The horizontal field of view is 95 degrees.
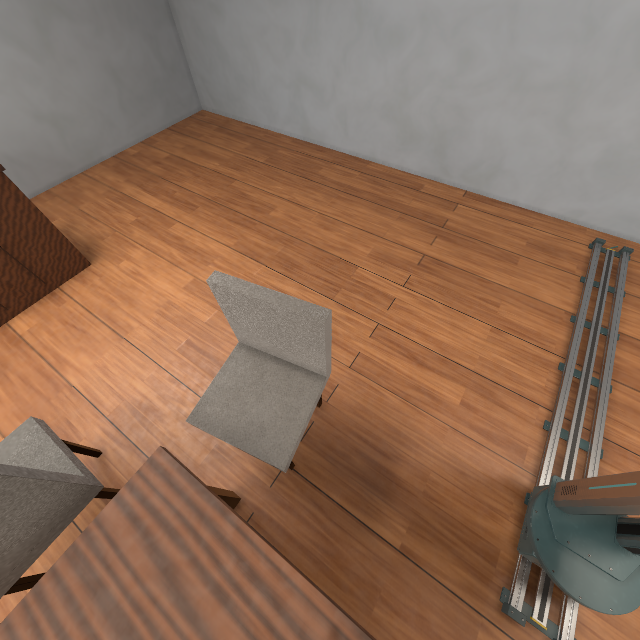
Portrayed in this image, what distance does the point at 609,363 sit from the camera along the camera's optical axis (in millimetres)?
1883

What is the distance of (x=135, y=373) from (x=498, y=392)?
2387mm

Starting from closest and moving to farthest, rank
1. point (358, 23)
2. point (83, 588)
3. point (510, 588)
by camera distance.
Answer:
point (83, 588)
point (510, 588)
point (358, 23)

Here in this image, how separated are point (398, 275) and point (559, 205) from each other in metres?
1.688

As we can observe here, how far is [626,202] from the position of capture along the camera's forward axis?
7.786ft

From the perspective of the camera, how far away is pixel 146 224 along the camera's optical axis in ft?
9.390

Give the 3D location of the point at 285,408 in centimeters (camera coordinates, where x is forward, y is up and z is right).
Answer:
(132.1, -40.1, -15.6)

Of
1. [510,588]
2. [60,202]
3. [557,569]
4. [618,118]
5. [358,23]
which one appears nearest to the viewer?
[557,569]

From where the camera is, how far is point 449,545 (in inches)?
56.17

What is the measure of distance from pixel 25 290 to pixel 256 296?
2377mm

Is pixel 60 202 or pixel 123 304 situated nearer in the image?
pixel 123 304

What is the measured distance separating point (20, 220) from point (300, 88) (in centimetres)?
290.8

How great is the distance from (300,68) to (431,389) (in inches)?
136.00

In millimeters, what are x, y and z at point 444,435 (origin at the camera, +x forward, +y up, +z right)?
(1706, -676, 729)

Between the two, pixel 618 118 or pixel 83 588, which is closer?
pixel 83 588

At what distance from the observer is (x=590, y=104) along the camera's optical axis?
82.88 inches

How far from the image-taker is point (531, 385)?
1.855 meters

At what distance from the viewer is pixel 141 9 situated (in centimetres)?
322.0

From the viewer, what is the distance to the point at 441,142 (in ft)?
9.263

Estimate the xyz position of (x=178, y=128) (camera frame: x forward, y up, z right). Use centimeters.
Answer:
(397.9, 261.4, -193.1)

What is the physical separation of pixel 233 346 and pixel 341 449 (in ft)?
3.308

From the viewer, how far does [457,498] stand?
1.533 meters

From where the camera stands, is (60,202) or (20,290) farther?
(60,202)
